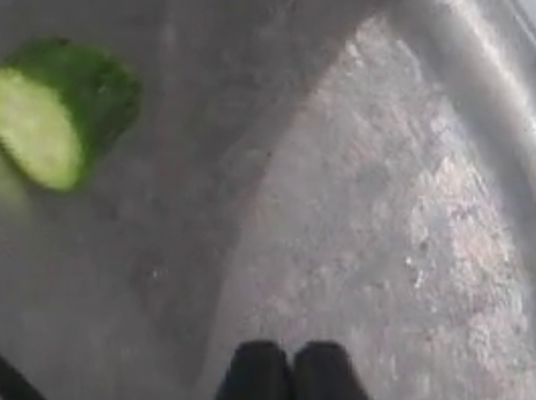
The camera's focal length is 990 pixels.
To grasp the vegetable at <59, 104>, the gripper must open about 2.4 centimetres.
In camera coordinates, the vegetable at <59, 104> has a depth of 16.1 centimetres.
